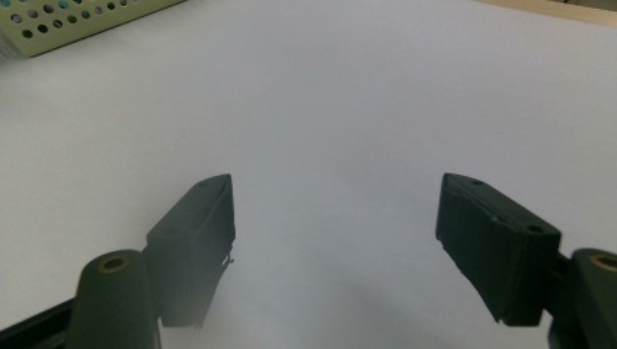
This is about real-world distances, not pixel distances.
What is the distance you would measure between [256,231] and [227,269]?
0.03 metres

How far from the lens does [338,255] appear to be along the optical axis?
16.1cm

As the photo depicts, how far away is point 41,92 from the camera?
290 millimetres

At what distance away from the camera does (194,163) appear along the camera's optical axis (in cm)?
21.3

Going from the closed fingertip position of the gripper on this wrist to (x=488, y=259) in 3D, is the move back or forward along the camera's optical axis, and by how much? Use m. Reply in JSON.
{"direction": "back", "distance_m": 0.036}

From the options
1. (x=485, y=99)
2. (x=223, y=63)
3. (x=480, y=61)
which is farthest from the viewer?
(x=223, y=63)

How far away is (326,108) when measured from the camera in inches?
9.65

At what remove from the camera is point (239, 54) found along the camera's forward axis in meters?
0.32

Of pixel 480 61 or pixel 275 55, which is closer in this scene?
pixel 480 61

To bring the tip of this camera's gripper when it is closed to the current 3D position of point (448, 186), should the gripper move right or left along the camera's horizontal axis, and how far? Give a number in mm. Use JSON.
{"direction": "right", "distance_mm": 32}

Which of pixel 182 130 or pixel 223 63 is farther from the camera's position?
pixel 223 63

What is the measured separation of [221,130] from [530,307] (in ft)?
0.69

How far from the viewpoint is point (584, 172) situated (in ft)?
0.61

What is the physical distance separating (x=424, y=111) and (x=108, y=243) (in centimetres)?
22.3

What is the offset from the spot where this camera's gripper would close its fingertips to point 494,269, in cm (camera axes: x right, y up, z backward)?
(3.5, -1.4, 3.8)

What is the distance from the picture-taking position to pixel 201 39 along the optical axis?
344 millimetres

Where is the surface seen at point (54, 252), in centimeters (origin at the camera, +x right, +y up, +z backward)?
(-13.9, -4.3, -17.3)

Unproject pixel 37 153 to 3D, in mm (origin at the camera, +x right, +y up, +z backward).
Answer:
(-200, 16, -232)

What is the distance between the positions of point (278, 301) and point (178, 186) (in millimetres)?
101

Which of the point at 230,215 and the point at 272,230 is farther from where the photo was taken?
the point at 272,230

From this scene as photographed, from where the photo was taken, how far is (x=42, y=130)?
9.86 inches

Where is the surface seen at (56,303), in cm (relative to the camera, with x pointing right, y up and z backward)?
(-12.3, -6.3, -15.3)

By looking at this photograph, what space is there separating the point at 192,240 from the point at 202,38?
0.34m

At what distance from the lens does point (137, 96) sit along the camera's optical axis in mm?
276

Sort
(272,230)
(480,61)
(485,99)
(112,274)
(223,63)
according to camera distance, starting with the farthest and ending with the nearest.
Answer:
(223,63) > (480,61) > (485,99) > (272,230) > (112,274)

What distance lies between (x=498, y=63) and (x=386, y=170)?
0.17 m

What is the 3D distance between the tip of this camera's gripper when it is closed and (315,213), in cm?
6.9
